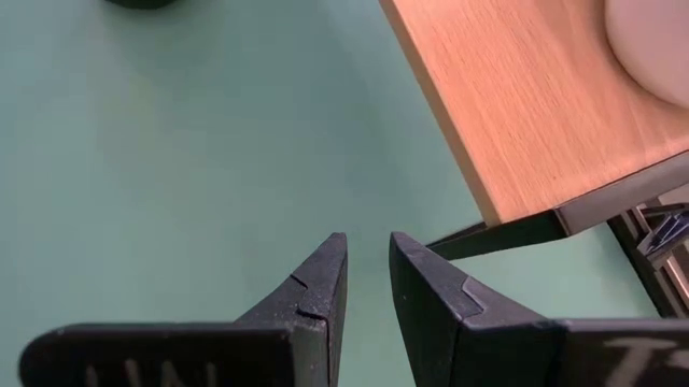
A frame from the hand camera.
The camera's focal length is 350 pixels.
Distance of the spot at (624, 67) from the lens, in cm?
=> 18.0
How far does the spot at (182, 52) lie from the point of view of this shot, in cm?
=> 31.0
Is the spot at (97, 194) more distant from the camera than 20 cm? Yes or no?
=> Yes.
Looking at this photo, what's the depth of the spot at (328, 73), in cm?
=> 32.6
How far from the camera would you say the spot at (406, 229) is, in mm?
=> 301
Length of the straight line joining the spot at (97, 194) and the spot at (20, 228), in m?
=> 0.056
